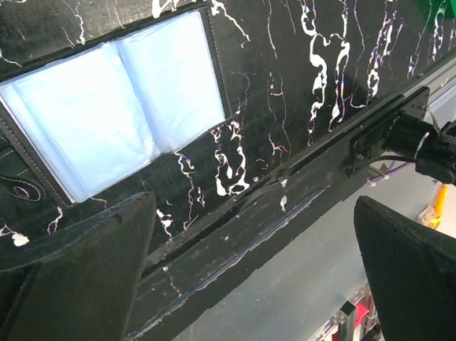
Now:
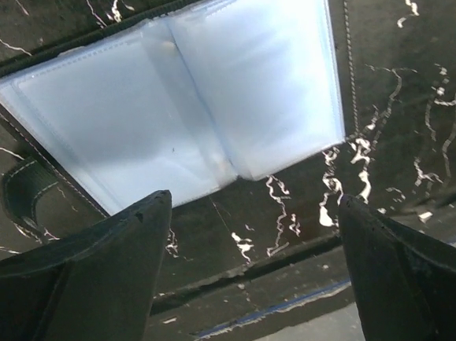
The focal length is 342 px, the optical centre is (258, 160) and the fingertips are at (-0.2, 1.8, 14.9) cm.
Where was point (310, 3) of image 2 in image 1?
[196, 32]
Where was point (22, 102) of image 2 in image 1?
[19, 99]
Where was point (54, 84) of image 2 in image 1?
[43, 84]
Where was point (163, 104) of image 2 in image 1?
[113, 98]
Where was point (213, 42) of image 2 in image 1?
[145, 56]
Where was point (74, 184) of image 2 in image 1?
[43, 170]
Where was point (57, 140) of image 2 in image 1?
[41, 128]
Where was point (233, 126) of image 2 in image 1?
[157, 112]
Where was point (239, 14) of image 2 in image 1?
[159, 38]
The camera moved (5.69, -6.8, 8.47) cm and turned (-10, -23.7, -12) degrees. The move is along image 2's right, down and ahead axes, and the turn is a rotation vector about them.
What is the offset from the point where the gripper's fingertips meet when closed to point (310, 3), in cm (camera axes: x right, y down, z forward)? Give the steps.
Same point in image 1: (196, 32)
Lens distortion: small
With the camera's turn undone = (196, 32) rotated by (10, 23.7, 12) degrees = (379, -43)
Shift in x = 379 − 310 = 69 px
Pixels from centre = 379 − 258 = 121 px
Depth = (focal length × move right − pixels from centre × move ahead) ÷ shift = (342 × 5.69 − 121 × 8.47) ÷ 69 = (1945.98 − 1024.87) ÷ 69 = 921.11 ÷ 69 = 13.3 cm
Right of the camera = (x − centre x) × depth ÷ focal length = (310 − 258) × 13.3 ÷ 342 = 2.0 cm
Down from the camera = (y − centre y) × depth ÷ focal length = (3 − 160) × 13.3 ÷ 342 = -6.1 cm
Offset = (right, down, depth) − fingertips = (2.0, -6.1, 13.3) − (-0.2, 1.8, 14.9) = (2.2, -7.9, -1.6) cm
Between the fingers? no
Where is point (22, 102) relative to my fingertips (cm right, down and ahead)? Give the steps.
Same point in image 1: (19, 99)
Lens distortion: small
With the camera's turn undone = (19, 99) rotated by (10, 23.7, 12) degrees = (203, 20)
Shift in x = 203 − 22 = 181 px
Pixels from centre = 203 − 258 = -55 px
Depth = (focal length × move right − pixels from centre × move ahead) ÷ shift = (342 × 5.69 − (-55) × 8.47) ÷ 181 = (1945.98 − (-465.85)) ÷ 181 = 2411.83 ÷ 181 = 13.3 cm
Right of the camera ≈ -9.3 cm
Down from the camera ≈ -2.3 cm
Offset = (right, down, depth) − fingertips = (-9.3, -2.3, 13.3) − (-0.2, 1.8, 14.9) = (-9.1, -4.1, -1.6) cm
Between the fingers? no
